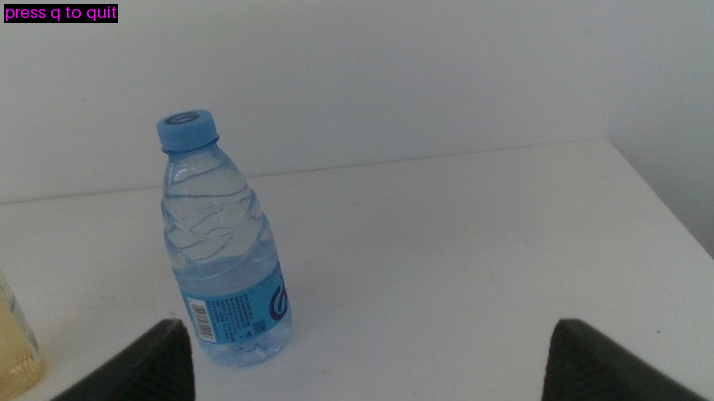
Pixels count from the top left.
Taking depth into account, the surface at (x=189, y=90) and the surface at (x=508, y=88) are 33.3 centimeters apart.
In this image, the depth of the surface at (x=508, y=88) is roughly 60.4 centimeters.
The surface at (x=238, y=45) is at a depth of 59.0 centimeters.
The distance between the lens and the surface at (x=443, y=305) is 41.8 centimeters.
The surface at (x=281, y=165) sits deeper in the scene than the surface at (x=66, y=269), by 13.5 centimeters.
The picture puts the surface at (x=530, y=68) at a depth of 59.3 centimeters.
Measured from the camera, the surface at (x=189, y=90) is 61.5 centimeters away.
